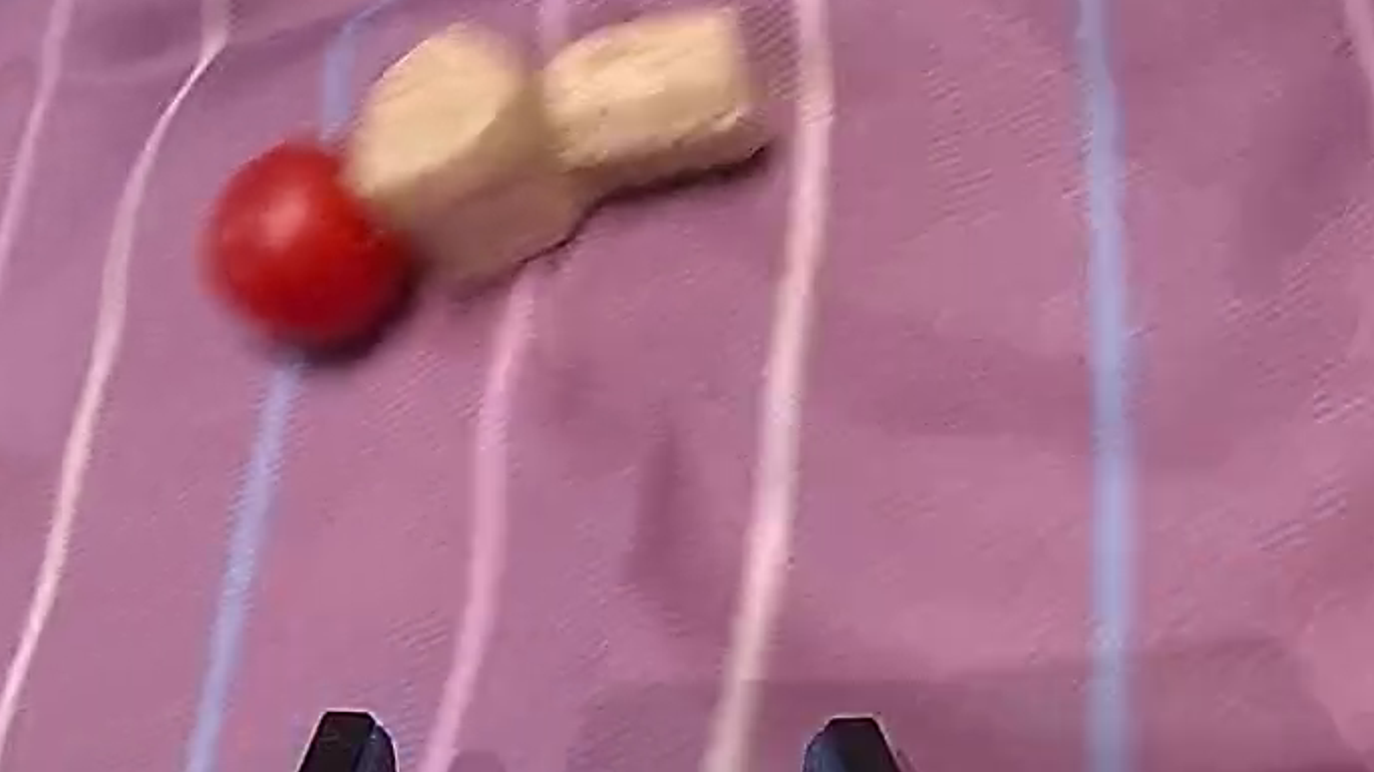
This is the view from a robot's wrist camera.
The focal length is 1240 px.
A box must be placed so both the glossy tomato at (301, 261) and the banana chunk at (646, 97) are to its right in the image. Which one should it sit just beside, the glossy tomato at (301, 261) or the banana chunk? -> The glossy tomato.
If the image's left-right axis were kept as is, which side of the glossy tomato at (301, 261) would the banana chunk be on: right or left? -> Right.
